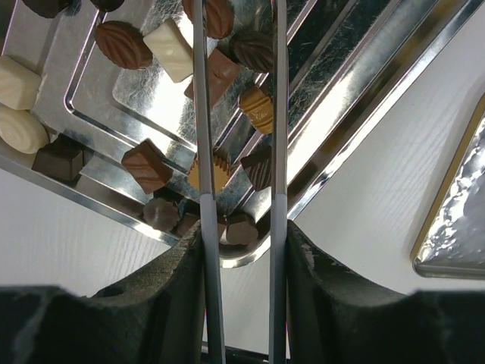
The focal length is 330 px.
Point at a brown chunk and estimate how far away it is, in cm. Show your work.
Location: (123, 47)
Opposite edges: (109, 59), (138, 30)
Span in pixels = √((138 − 109)² + (59 − 30)²) = 41 px
Physical span ≈ 2.6 cm
Distance = focal length × physical span ÷ span in pixels = 330 × 2.6 ÷ 41 = 20.9 cm
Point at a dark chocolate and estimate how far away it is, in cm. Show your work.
Location: (151, 174)
Opposite edges: (132, 149), (160, 186)
Span in pixels = √((160 − 132)² + (186 − 149)²) = 46 px
Physical span ≈ 3.4 cm
Distance = focal length × physical span ÷ span in pixels = 330 × 3.4 ÷ 46 = 24.4 cm
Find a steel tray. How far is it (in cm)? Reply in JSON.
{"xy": [366, 43], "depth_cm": 21.6}
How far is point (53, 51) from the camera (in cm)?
21.3
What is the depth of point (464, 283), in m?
0.332
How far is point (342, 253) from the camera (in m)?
0.308
